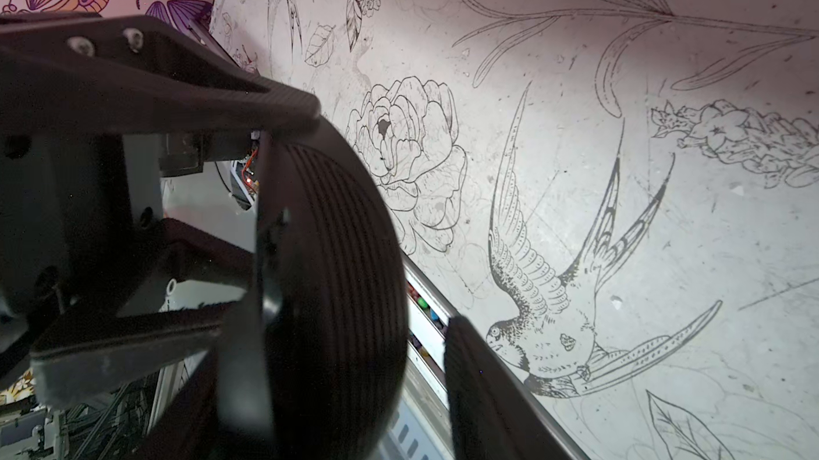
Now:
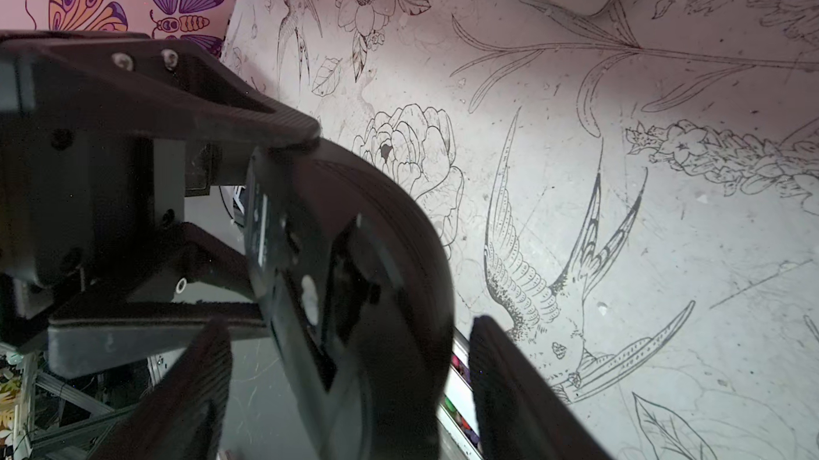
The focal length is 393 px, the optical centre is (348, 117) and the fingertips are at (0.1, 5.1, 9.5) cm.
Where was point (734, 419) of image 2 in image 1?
[759, 426]
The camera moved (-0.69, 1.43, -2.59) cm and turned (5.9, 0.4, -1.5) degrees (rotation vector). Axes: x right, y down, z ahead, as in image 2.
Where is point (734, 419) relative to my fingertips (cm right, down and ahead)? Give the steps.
In image 1: (759, 426)
Lens distortion: small
Corrected for the turn = (759, 426) rotated by (-5.9, -0.4, 1.5) degrees = (783, 507)
Parallax in y = 507 − 419 = 88 px
Pixels from centre = 507 − 117 = 390 px
Depth = (focal length × move down − pixels from centre × move ahead) ÷ parallax = (393 × 1.43 − 390 × (-2.59)) ÷ 88 = (561.99 − (-1010.1)) ÷ 88 = 1572.09 ÷ 88 = 17.9 cm
Right of the camera ≈ 17.6 cm
Down from the camera ≈ 12.9 cm
From the fingertips = (right, down, depth) − fingertips = (17.6, 12.9, 17.9) − (0.1, 5.1, 9.5) = (17.5, 7.8, 8.4) cm
Is that point where the fingertips would close? no
